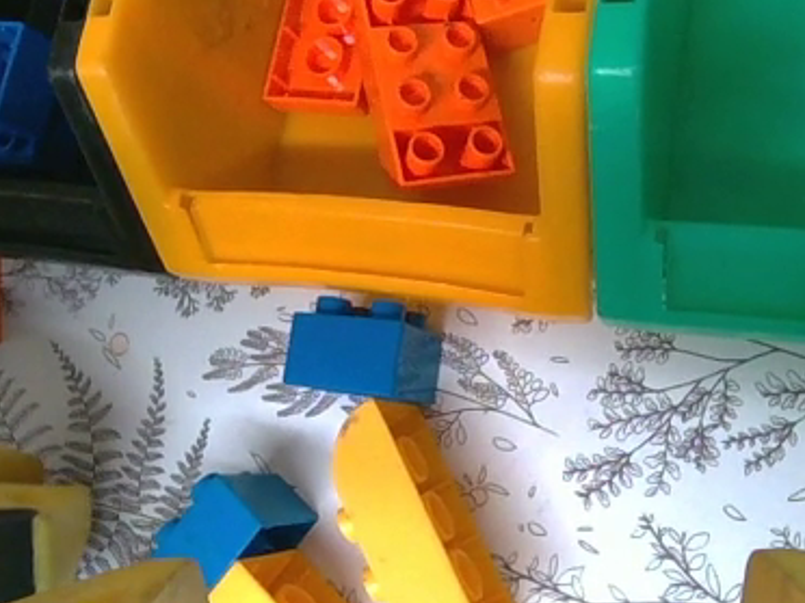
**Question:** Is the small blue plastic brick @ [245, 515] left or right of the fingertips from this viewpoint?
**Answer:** Left.

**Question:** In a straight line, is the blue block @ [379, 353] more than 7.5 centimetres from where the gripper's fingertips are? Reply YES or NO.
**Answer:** YES.

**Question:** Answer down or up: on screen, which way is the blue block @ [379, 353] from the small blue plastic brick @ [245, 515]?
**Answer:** Up.

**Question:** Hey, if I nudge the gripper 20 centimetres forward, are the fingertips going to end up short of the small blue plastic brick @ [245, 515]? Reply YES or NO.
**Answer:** NO.

